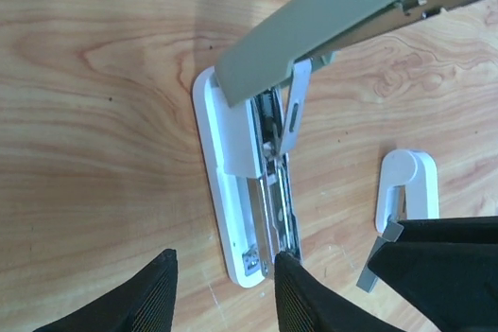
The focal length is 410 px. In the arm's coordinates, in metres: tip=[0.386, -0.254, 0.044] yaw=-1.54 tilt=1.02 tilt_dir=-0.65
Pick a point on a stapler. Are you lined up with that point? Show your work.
Stapler: at (350, 8)
Going straight down, the gripper lands at: (166, 240)
Gap right in the image ≈ 0.003 m
Gap up in the image ≈ 0.077 m
Image right, in the arm's axes = (cos(yaw), sin(yaw)) = (cos(-1.54), sin(-1.54)) = (0.031, -1.000)
Image up, in the arm's axes = (-sin(yaw), cos(yaw)) = (1.000, 0.031)
Move = gap right × image right + gap up × image up = 0.003 × (0.031, -1.000) + 0.077 × (1.000, 0.031) = (0.077, -0.001) m
Goal = tip + move = (0.386, -0.254) + (0.077, -0.001) = (0.463, -0.255) m
Length of the move = √(0.077² + (-0.001)²) = 0.077 m
Lined up (within 0.02 m)? 0.077 ≥ 0.02, so no
